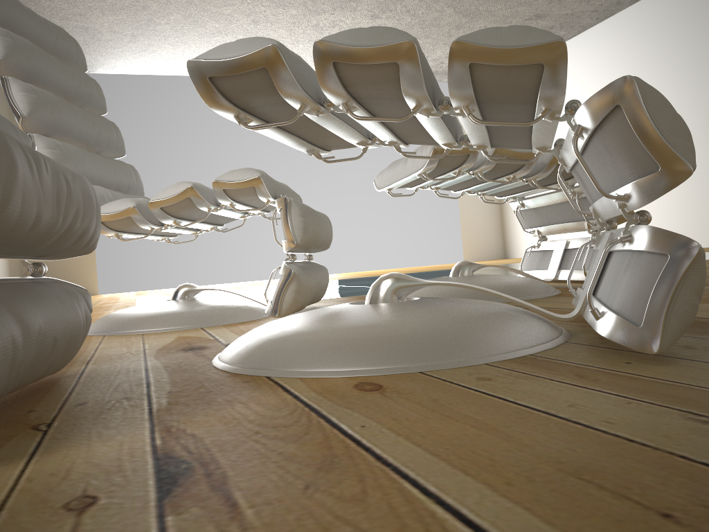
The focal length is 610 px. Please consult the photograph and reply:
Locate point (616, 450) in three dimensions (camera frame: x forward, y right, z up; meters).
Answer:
(0.39, 0.17, -0.13)

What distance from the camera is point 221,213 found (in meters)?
1.71

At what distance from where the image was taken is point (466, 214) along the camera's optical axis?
27.3ft

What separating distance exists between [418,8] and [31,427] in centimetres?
578

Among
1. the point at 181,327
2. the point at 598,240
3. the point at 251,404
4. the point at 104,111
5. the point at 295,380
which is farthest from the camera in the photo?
the point at 104,111

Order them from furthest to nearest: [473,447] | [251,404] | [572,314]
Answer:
[572,314]
[251,404]
[473,447]

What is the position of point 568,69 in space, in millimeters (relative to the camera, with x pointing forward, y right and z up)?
(7029, 2454, 2037)

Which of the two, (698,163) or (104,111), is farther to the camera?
(698,163)

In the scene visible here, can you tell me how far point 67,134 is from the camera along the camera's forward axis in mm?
1728

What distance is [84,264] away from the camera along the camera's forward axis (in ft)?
21.9

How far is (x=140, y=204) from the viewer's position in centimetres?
153

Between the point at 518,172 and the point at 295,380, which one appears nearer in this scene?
the point at 295,380

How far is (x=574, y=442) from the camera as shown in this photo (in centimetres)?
41

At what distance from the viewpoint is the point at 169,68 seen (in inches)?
270

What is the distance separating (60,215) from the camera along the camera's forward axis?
70 centimetres

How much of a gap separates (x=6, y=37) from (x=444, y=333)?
1.44 m

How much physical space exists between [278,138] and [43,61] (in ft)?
3.43

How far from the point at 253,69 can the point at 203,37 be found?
18.9 feet

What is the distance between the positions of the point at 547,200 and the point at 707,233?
4.44 meters

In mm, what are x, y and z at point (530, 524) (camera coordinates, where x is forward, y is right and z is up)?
(294, 84, -133)

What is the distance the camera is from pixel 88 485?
405 mm

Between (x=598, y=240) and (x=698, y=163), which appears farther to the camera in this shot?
(x=698, y=163)

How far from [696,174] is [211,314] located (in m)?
5.34
